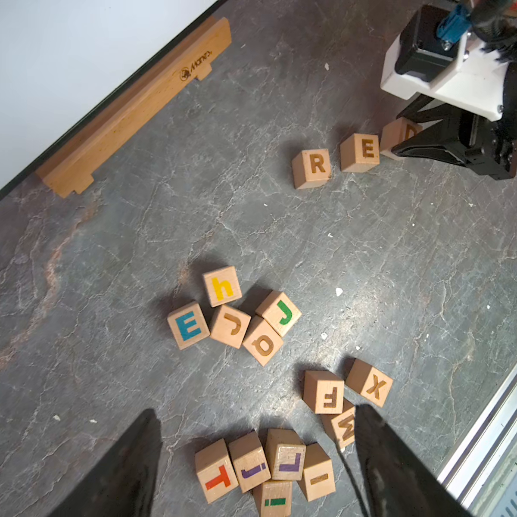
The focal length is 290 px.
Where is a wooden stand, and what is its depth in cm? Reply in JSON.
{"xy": [66, 169], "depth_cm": 20.9}
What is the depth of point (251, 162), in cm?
30.6
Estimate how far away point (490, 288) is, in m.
0.379
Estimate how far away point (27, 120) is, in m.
0.191
